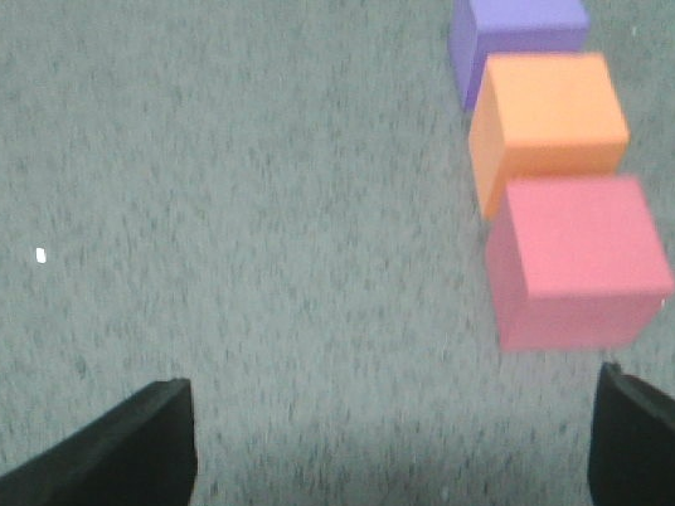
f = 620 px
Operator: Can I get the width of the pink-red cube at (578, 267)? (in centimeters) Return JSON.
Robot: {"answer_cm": 7.8}
